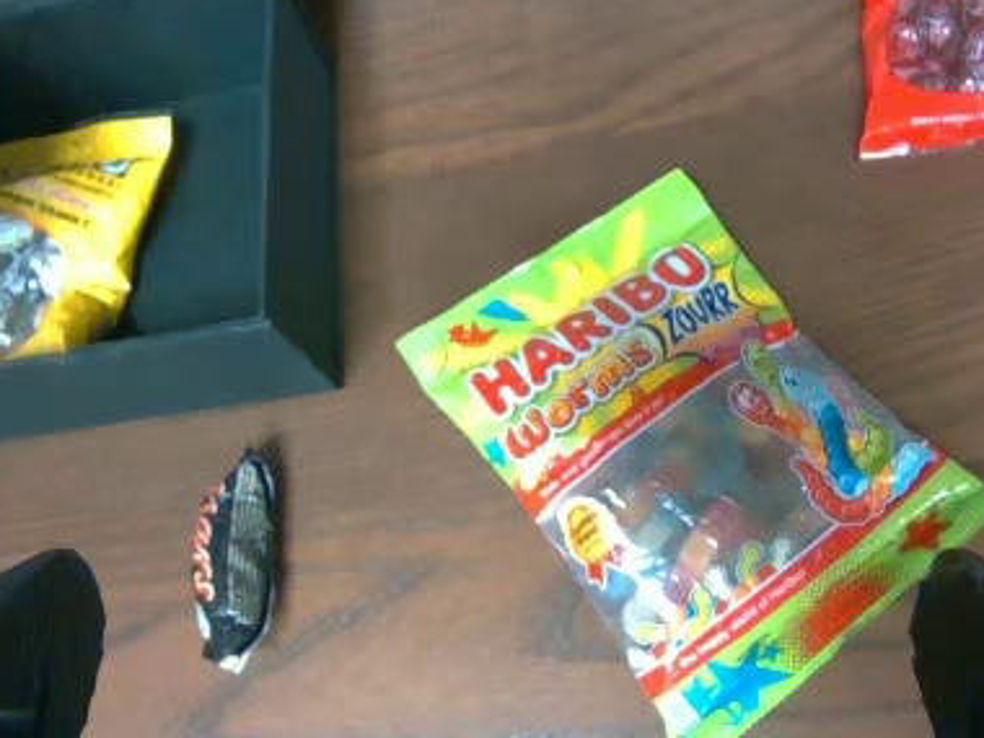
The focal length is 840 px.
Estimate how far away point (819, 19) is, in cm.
40.9
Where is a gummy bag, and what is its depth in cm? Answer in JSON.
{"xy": [744, 506], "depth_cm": 29.3}
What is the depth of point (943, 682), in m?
0.09
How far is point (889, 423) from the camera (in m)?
0.30
